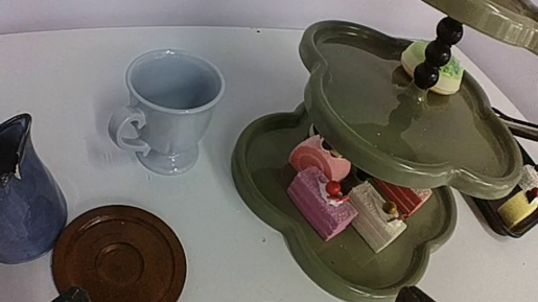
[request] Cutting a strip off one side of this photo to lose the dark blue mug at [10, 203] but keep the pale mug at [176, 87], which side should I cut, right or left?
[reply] left
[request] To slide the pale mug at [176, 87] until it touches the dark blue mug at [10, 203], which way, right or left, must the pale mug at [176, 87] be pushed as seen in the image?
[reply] left
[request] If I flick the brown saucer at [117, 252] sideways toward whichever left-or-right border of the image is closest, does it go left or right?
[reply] left
